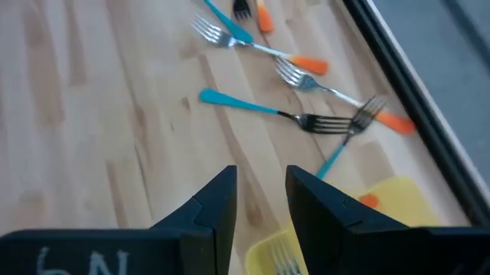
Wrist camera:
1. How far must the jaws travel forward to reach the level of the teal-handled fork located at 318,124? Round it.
Approximately 22 centimetres
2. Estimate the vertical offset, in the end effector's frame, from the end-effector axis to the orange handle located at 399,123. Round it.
Down: 4 centimetres
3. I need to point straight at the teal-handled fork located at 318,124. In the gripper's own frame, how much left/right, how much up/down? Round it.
Right: 9 centimetres; down: 5 centimetres
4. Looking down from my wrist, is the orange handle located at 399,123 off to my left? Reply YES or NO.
NO
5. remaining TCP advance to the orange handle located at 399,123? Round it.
Approximately 22 centimetres
